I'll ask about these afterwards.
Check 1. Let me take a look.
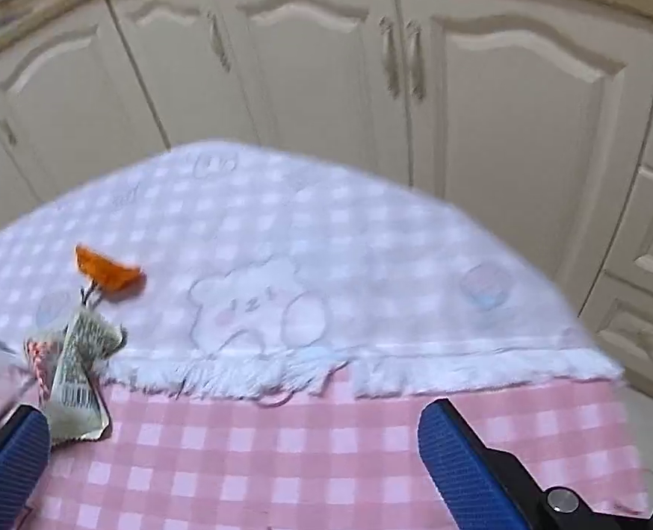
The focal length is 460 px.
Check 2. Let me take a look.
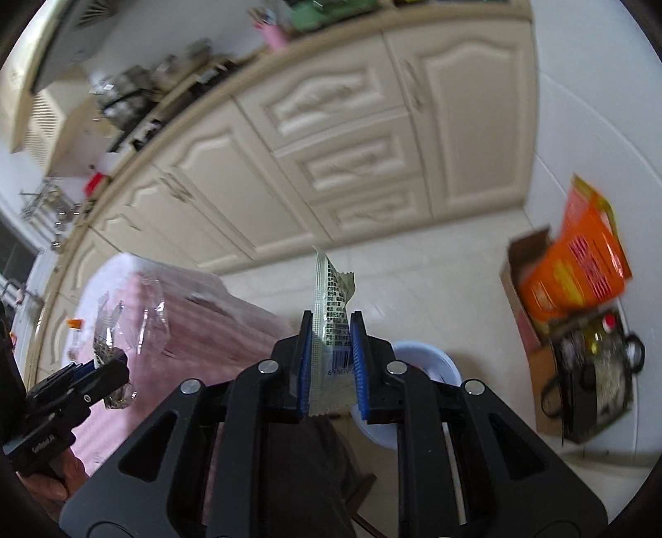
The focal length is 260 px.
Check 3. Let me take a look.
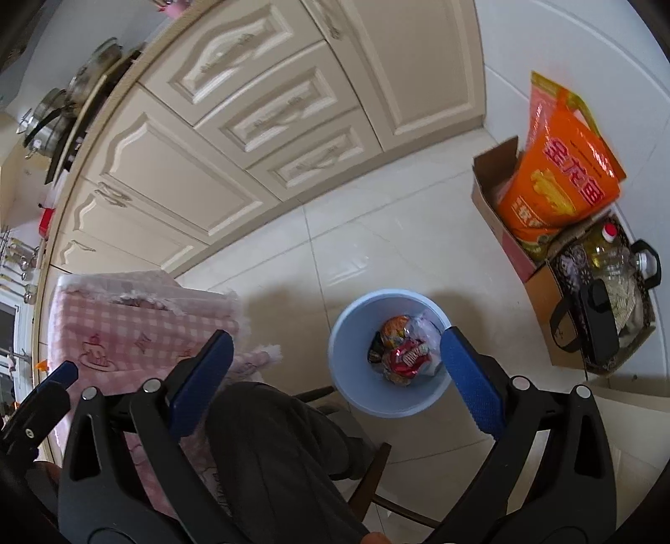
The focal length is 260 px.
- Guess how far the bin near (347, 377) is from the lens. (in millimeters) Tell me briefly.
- 496 millimeters.
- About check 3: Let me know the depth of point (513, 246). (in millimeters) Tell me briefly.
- Looks like 516 millimeters.
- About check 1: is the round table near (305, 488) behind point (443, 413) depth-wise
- yep
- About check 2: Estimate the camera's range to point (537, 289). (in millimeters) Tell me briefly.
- Depth: 533 millimeters.
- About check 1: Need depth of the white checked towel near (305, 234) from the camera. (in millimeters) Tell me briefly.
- I'd say 288 millimeters.
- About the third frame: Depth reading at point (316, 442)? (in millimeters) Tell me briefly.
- It's about 288 millimeters away.
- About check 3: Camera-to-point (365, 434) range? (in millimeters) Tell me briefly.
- Depth: 629 millimeters.
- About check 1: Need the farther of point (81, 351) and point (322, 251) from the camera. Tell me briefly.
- That's point (322, 251).
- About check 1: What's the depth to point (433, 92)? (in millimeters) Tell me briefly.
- Point (433, 92) sits about 714 millimeters away.
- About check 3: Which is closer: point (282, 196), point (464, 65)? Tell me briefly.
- Point (464, 65) sits closer.
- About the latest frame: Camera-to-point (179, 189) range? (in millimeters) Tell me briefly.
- Close to 723 millimeters.
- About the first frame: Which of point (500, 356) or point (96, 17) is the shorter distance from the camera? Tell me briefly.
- Point (500, 356) is closest.
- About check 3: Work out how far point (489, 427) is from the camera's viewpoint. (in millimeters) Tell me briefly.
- Point (489, 427) sits about 61 millimeters away.
